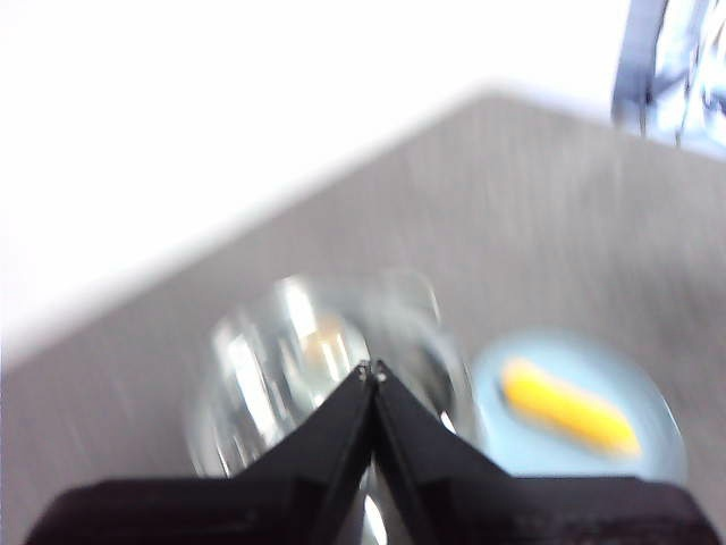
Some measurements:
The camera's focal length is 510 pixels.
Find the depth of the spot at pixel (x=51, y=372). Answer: 69.7 cm
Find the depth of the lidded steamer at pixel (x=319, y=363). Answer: 41.3 cm
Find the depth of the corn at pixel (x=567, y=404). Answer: 54.1 cm
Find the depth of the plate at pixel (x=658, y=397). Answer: 54.8 cm
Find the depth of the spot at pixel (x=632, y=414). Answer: 53.9 cm
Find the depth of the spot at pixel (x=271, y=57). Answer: 81.6 cm
